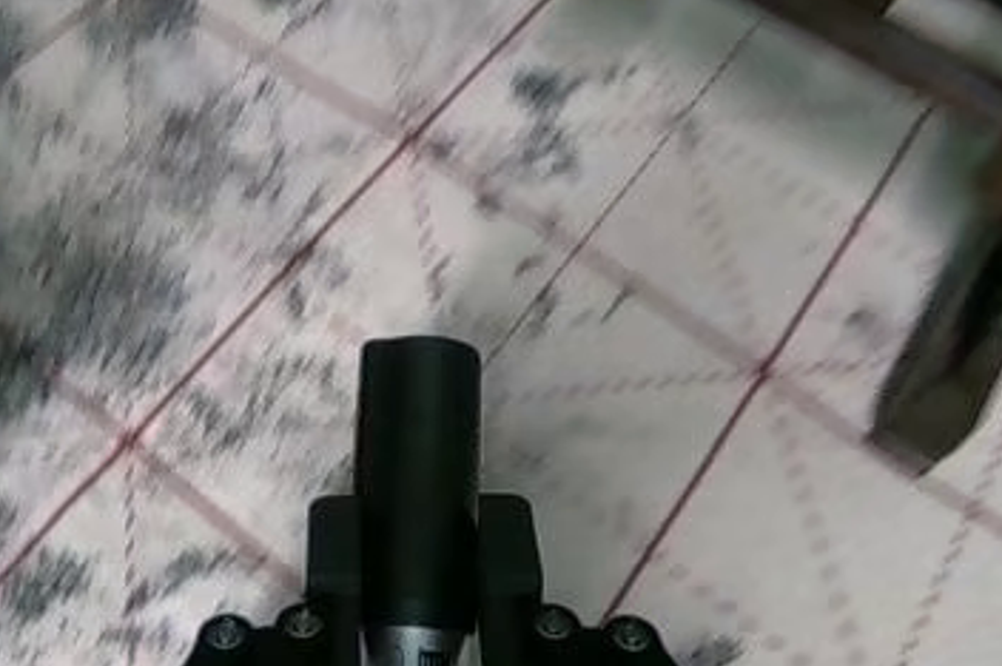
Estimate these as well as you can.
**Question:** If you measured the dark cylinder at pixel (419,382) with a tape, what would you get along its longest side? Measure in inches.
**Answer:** 1.6 inches.

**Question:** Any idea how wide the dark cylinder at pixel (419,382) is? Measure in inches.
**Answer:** 0.7 inches.

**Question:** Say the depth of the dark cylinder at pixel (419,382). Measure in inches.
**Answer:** 6.6 inches.

